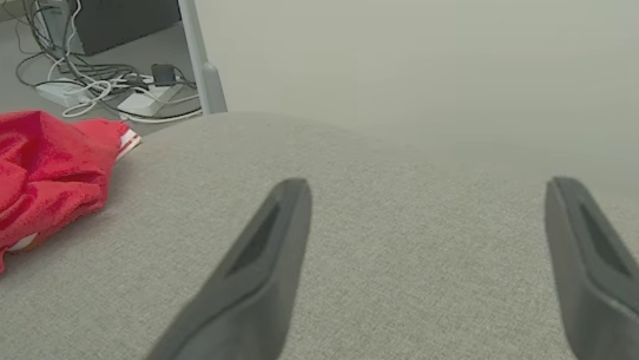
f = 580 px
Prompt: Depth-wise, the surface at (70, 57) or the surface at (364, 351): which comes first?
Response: the surface at (364, 351)

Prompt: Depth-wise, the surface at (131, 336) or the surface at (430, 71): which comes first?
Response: the surface at (131, 336)

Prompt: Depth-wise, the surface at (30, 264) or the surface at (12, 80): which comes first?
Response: the surface at (30, 264)

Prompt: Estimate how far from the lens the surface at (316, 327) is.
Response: around 13.3 inches

